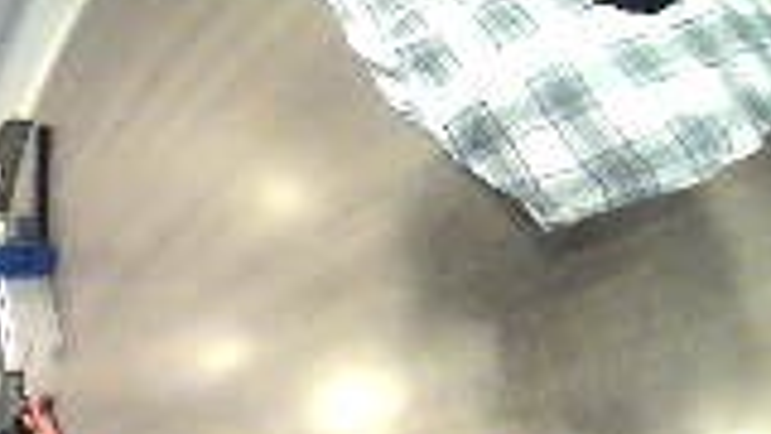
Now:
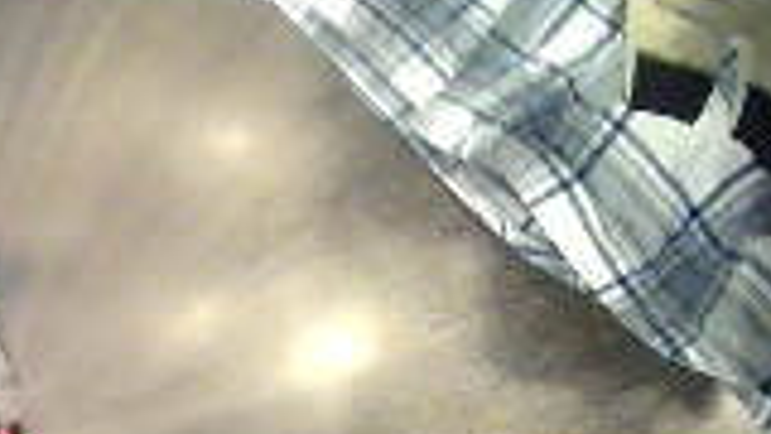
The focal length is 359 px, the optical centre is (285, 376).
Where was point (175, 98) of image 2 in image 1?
[279, 123]
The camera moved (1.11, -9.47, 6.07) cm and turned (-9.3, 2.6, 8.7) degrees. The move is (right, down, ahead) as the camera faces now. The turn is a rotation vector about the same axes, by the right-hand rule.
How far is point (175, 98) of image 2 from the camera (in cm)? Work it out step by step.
Same point in image 1: (279, 123)
Lens distortion: too large to triangulate
Estimated depth: about 17.3 cm
